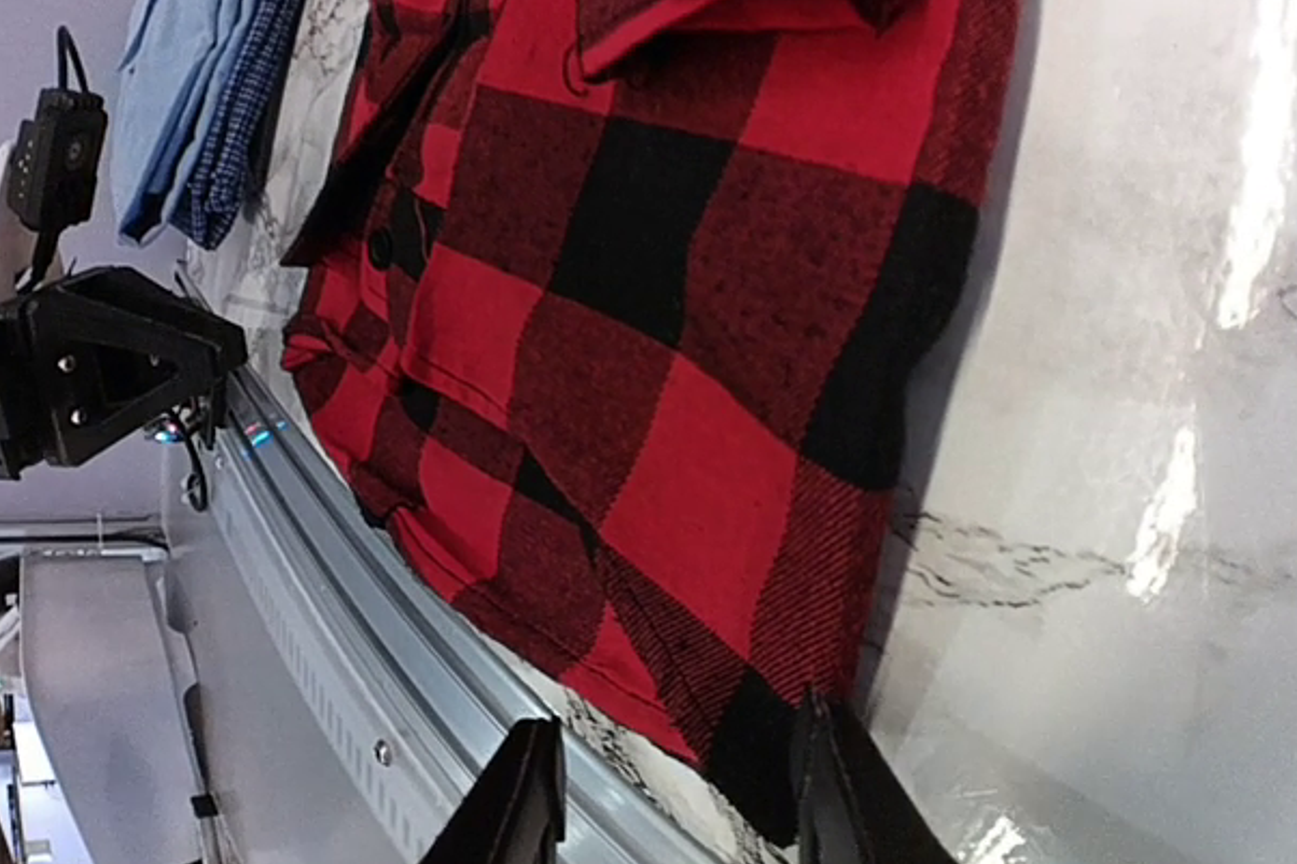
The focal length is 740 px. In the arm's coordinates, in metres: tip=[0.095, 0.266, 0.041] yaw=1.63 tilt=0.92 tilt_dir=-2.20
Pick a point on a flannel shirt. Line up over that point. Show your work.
Flannel shirt: at (222, 175)
Where the gripper would land: (748, 712)
Error right in the image ≈ -0.349 m
Error up in the image ≈ 0.186 m
Image right, in the arm's axes = (cos(yaw), sin(yaw)) = (cos(1.63), sin(1.63)) = (-0.059, 0.998)
Image up, in the arm's axes = (-sin(yaw), cos(yaw)) = (-0.998, -0.059)
Move = error right × image right + error up × image up = -0.349 × (-0.059, 0.998) + 0.186 × (-0.998, -0.059) = (-0.165, -0.359) m
Goal = tip + move = (0.095, 0.266) + (-0.165, -0.359) = (-0.070, -0.093) m
Length of the move = √((-0.165)² + (-0.359)²) = 0.395 m
Lined up to begin with (within 0.02 m)? 0.395 ≥ 0.02, so no
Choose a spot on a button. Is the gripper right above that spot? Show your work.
Button: at (380, 244)
Where the gripper would land: (748, 712)
Error right in the image ≈ -0.128 m
Error up in the image ≈ 0.099 m
Image right, in the arm's axes = (cos(yaw), sin(yaw)) = (cos(1.63), sin(1.63)) = (-0.059, 0.998)
Image up, in the arm's axes = (-sin(yaw), cos(yaw)) = (-0.998, -0.059)
Move = error right × image right + error up × image up = -0.128 × (-0.059, 0.998) + 0.099 × (-0.998, -0.059) = (-0.091, -0.134) m
Goal = tip + move = (0.095, 0.266) + (-0.091, -0.134) = (0.004, 0.132) m
Length of the move = √((-0.091)² + (-0.134)²) = 0.162 m
Lined up (within 0.02 m)? 0.162 ≥ 0.02, so no
